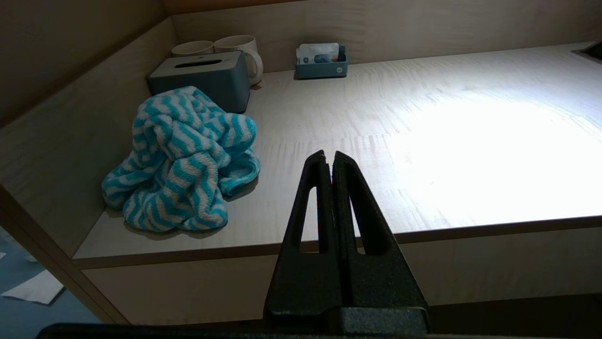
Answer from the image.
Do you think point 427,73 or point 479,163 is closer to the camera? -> point 479,163
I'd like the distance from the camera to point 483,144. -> roughly 43.7 cm
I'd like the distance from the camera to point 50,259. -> roughly 33.5 cm
